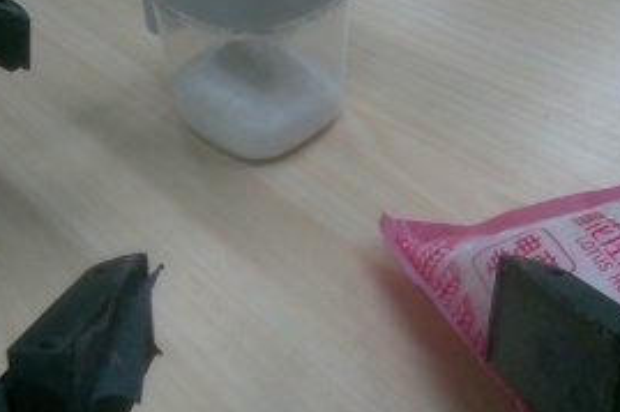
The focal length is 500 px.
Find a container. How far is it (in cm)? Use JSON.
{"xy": [247, 26], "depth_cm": 18.0}
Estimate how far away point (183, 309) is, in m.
0.189
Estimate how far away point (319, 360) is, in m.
0.175
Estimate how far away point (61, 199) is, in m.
0.228
